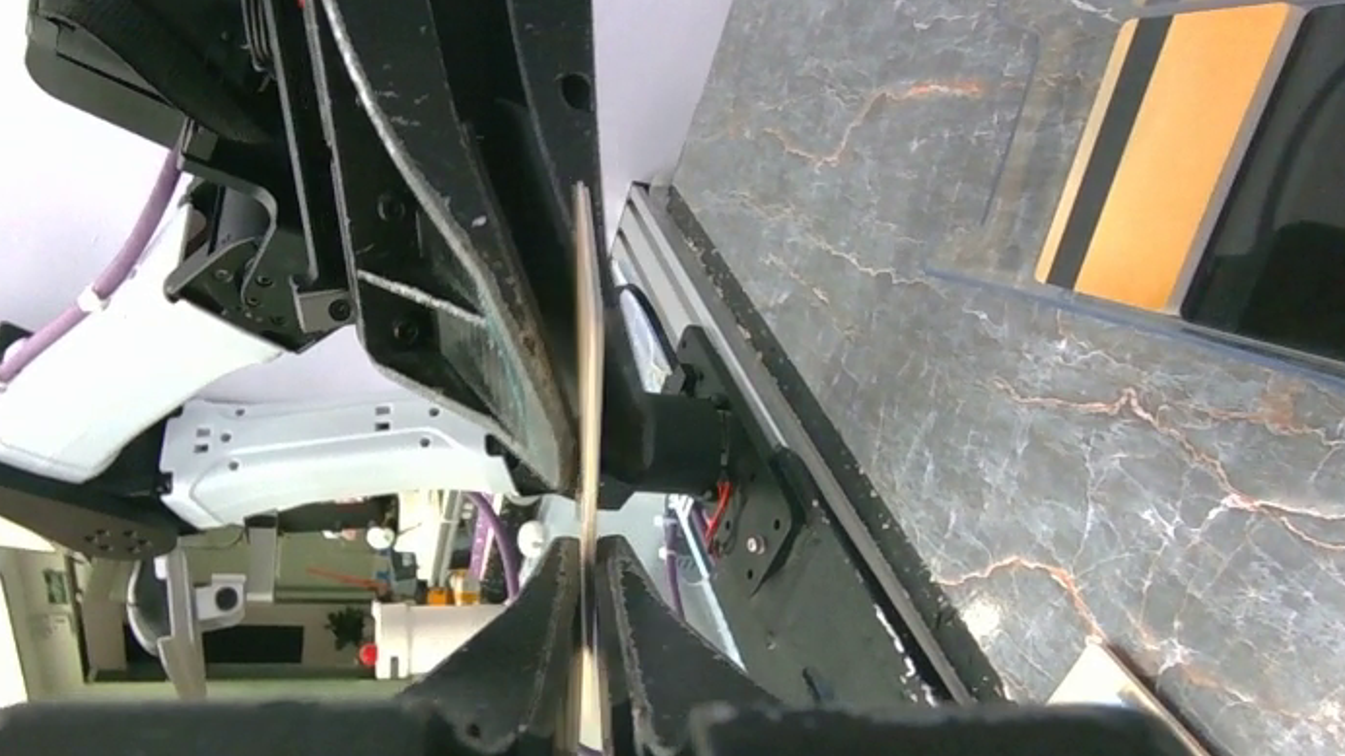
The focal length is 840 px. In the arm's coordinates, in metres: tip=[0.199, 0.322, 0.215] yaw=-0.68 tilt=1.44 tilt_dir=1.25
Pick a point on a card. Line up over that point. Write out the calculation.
Card: at (586, 354)
Going straight down, the gripper lands at: (1332, 598)
Offset right in the picture: about 0.007 m (measured parallel to the ground, though from here the point appears left of the landing spot)
Offset up in the picture: about 0.034 m
Picture right, in the arm's axes = (cos(yaw), sin(yaw)) = (cos(-0.68), sin(-0.68)) = (0.778, -0.629)
Picture up, in the arm's axes = (-sin(yaw), cos(yaw)) = (0.629, 0.778)
Move = offset right * picture right + offset up * picture up = 0.007 * (0.778, -0.629) + 0.034 * (0.629, 0.778) = (0.027, 0.022) m
Target = tip + move = (0.199, 0.322) + (0.027, 0.022) = (0.226, 0.344) m
Length of the move = sqrt(0.027^2 + 0.022^2) = 0.035 m
Lined up to begin with (within 0.02 m)? 0.035 >= 0.02, so no
